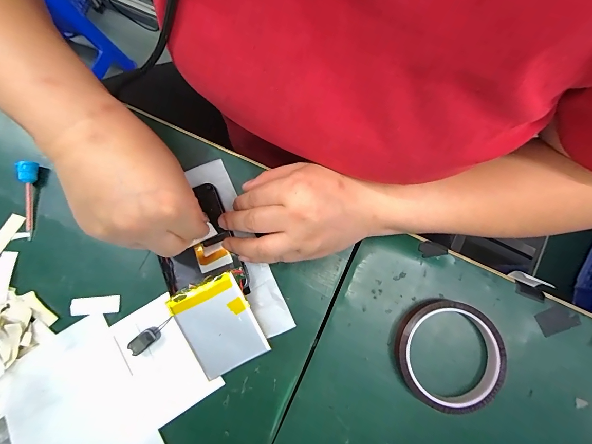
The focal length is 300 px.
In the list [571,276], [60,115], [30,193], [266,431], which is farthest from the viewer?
[571,276]

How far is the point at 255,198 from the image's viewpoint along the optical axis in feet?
0.824

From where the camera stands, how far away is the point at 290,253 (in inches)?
9.76

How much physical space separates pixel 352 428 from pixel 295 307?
11.6 cm

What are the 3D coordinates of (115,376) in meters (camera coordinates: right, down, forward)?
(-0.161, 0.138, 0.268)

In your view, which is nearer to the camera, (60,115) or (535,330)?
(60,115)

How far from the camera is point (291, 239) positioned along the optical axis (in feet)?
0.777

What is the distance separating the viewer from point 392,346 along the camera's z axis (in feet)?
0.901

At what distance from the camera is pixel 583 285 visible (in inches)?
18.71

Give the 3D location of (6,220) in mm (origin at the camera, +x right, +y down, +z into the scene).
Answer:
(-286, -1, 298)

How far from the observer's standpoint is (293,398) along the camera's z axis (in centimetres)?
27.0

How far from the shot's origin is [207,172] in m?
0.305

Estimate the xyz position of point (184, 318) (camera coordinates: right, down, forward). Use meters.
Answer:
(-0.097, 0.084, 0.261)

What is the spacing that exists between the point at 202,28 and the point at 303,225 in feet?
0.481

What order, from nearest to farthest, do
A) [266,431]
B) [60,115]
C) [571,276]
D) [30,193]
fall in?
[60,115]
[266,431]
[30,193]
[571,276]

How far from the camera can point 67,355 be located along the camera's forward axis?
269 millimetres

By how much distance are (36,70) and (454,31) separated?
0.761ft

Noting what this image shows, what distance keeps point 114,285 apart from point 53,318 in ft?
0.200

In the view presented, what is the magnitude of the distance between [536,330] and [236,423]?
11.30 inches

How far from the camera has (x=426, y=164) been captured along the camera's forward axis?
20.9 centimetres

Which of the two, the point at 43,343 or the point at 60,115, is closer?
the point at 60,115

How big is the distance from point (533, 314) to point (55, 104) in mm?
413

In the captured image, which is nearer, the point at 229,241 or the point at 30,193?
the point at 229,241
